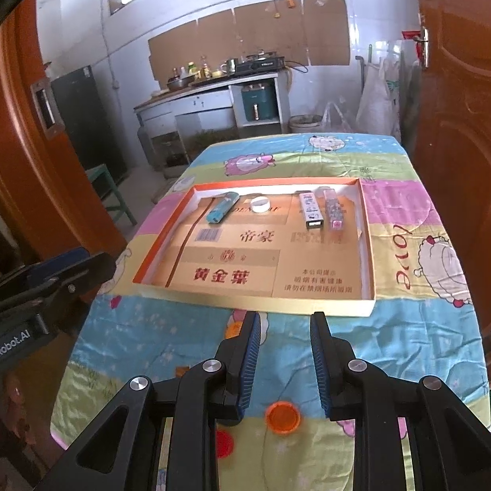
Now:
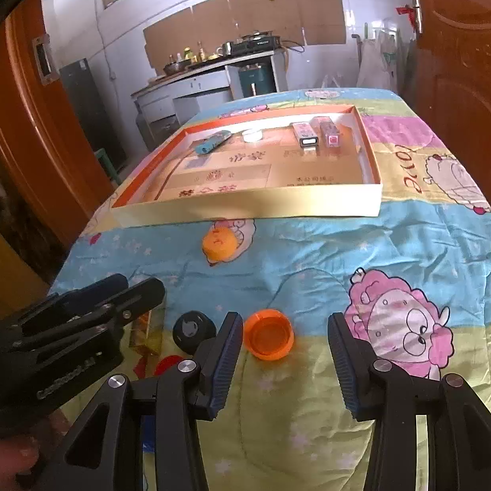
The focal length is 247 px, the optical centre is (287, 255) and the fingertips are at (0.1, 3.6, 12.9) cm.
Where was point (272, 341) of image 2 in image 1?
[285, 421]
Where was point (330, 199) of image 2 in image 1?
[331, 306]
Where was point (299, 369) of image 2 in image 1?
[303, 439]
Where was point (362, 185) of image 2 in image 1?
[359, 300]
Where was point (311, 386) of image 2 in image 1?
[311, 450]
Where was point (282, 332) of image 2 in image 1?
[292, 416]
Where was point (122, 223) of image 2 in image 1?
[142, 293]
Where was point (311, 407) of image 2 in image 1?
[311, 462]
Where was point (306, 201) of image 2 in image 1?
[311, 304]
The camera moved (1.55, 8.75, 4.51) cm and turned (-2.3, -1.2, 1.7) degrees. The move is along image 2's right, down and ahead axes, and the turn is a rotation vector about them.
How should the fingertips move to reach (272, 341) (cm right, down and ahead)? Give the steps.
Match in image 1: (285, 421)
Lens distortion: too large to triangulate
Depth by eye ~ 14.3 cm
Right of the camera ~ -0.9 cm
Down from the camera ~ 5.2 cm
From the fingertips = (right, down, depth) - fingertips = (-0.9, 5.2, 14.3) - (0.1, 3.6, 12.9) = (-1.0, 1.6, 1.4) cm
Is that point where the fingertips would close? no
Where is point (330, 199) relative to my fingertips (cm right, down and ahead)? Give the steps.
Match in image 1: (331, 306)
Lens distortion: small
With the camera's turn undone = (331, 306) rotated by (2.3, 1.2, -1.7) degrees = (337, 295)
Parallax in y = 295 - 199 = 96 px
Pixels from centre = 295 - 255 = 40 px
Depth = (focal length * move down - pixels from centre * move ahead) / parallax = (247 * 8.75 - 40 * 4.51) / 96 = (2161.25 - 180.4) / 96 = 1980.85 / 96 = 20.6 cm
Right of the camera ~ 3.7 cm
Down from the camera ~ -4.8 cm
From the fingertips = (right, down, depth) - fingertips = (3.7, -4.8, 20.6) - (0.1, 3.6, 12.9) = (3.6, -8.4, 7.7) cm
Is that point where the fingertips would close? no
